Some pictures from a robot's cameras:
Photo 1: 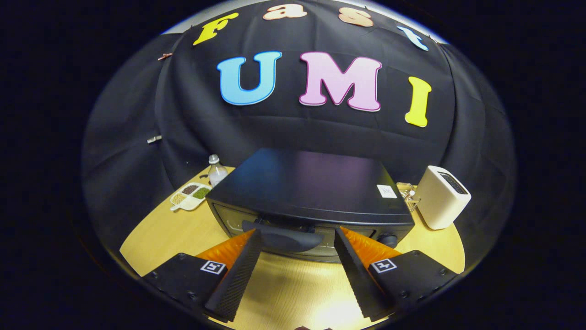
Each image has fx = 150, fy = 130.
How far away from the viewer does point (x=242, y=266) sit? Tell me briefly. I'd say 7.7 cm.
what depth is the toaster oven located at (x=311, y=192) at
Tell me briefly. Looks like 21.4 cm.
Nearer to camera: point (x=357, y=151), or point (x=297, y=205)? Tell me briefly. Point (x=297, y=205), by the look of it.
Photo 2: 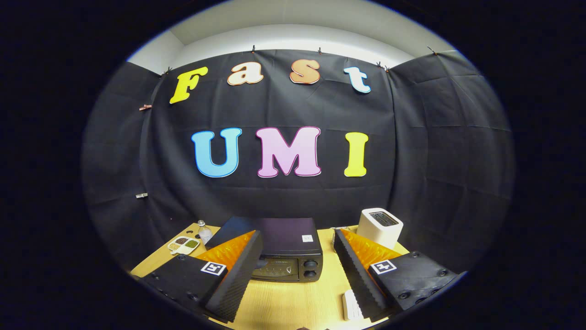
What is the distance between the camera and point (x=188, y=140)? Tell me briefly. 71.4 cm or so.
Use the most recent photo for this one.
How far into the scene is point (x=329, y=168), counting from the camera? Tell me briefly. 85.3 cm, roughly.
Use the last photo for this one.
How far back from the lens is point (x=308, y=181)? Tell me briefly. That's 84.2 cm.
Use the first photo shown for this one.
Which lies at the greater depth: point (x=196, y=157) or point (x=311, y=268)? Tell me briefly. It's point (x=196, y=157).
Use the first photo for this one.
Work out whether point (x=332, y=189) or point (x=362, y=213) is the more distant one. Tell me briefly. It's point (x=332, y=189).
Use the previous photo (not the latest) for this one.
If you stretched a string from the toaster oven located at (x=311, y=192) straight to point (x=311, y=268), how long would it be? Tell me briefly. I get 20.6 cm.
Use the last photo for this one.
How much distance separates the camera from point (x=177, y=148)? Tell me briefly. It's 69.9 cm away.
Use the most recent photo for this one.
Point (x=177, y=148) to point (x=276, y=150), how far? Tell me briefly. approx 63.3 cm
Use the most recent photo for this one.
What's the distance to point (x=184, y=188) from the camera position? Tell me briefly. It's about 71.9 cm away.
